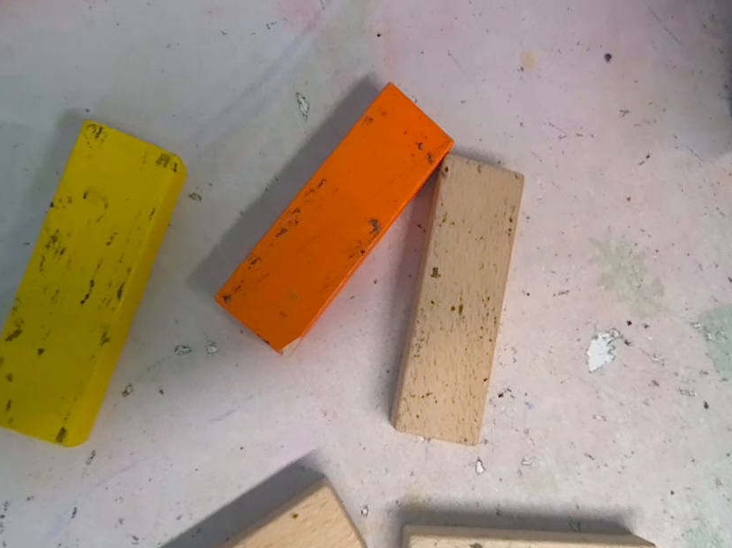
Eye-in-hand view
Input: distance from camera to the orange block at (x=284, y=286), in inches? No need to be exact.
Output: 7 inches
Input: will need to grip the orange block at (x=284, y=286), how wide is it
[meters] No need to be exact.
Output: 0.03 meters
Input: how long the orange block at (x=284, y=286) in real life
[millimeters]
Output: 86 millimeters
